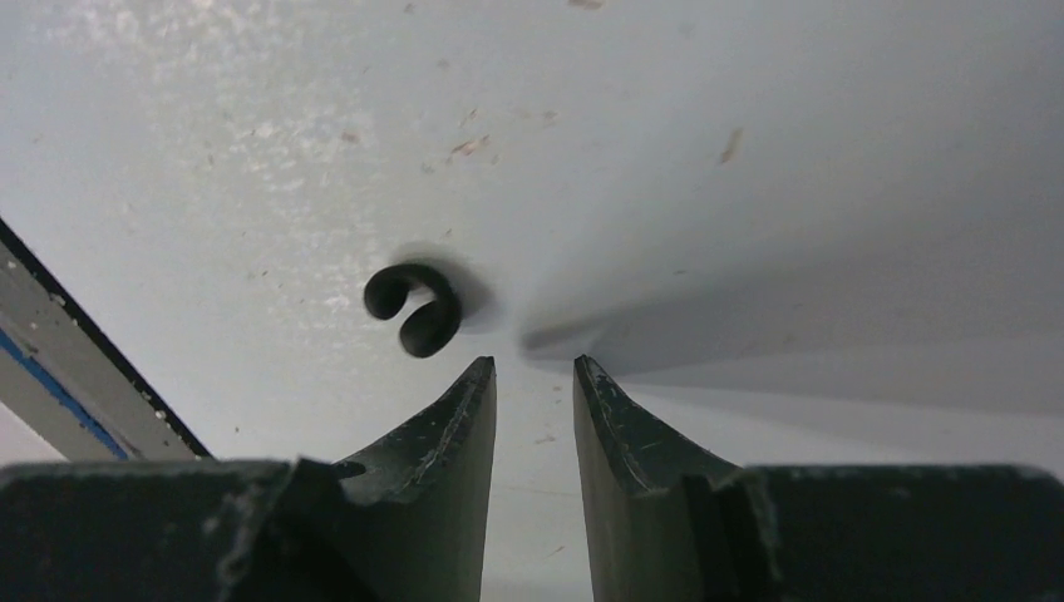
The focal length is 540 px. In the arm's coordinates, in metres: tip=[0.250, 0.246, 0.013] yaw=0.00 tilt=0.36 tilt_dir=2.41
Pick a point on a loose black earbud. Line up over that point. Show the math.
Loose black earbud: at (414, 309)
Spot straight below the gripper: (538, 355)
Offset right in the image ≈ -0.035 m
Offset up in the image ≈ 0.011 m
Image right, in the arm's axes = (cos(yaw), sin(yaw)) = (cos(0.00), sin(0.00)) = (1.000, 0.000)
Image up, in the arm's axes = (-sin(yaw), cos(yaw)) = (0.000, 1.000)
Move = offset right × image right + offset up × image up = -0.035 × (1.000, 0.000) + 0.011 × (0.000, 1.000) = (-0.035, 0.011) m
New position = tip + move = (0.250, 0.246) + (-0.035, 0.011) = (0.215, 0.257) m
Length of the move = √((-0.035)² + 0.011²) = 0.037 m
Lined up before the move (within 0.02 m)? 0.037 ≥ 0.02, so no
